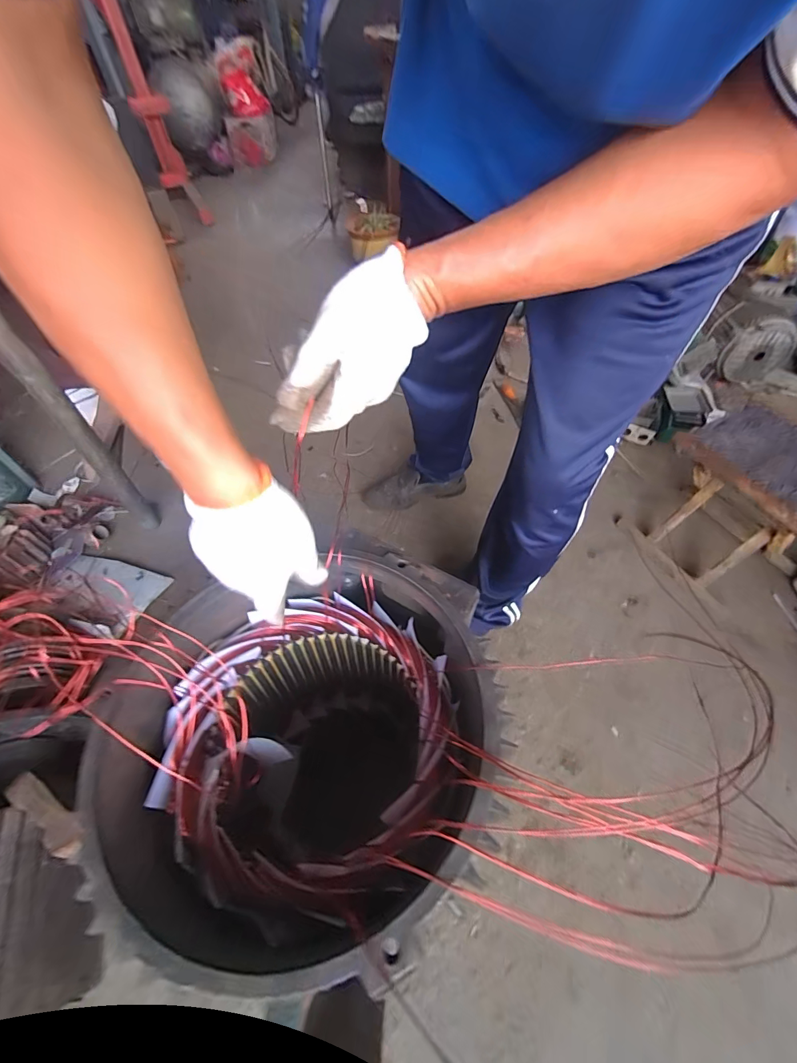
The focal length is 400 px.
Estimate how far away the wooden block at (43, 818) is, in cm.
35.9
